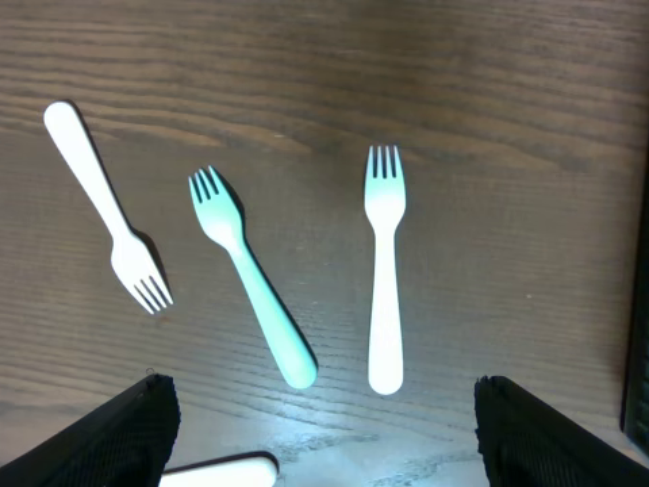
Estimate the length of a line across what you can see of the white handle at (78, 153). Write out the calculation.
Real size ~ 10.2 cm
Edges: (53, 102), (119, 234)
Apparent size = sqrt((119 - 53)**2 + (234 - 102)**2) = 148 px
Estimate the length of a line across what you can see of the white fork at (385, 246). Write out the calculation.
Real size ~ 15.9 cm
Edges: (385, 148), (385, 394)
Apparent size = 394 - 148 = 246 px
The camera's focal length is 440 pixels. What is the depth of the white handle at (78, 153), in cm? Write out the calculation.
Depth = focal length * real size / apparent size = 440 * 10.2 / 148 = 30.3 cm
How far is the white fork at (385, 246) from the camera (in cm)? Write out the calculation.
Depth = focal length * real size / apparent size = 440 * 15.9 / 246 = 28.4 cm
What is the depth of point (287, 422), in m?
0.290
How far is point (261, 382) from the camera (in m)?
0.292
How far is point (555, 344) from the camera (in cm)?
28.1
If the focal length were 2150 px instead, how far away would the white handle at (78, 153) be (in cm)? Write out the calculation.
Depth = focal length * real size / apparent size = 2150 * 10.2 / 148 = 148.2 cm
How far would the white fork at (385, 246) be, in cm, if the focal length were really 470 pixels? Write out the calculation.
Depth = focal length * real size / apparent size = 470 * 15.9 / 246 = 30.4 cm
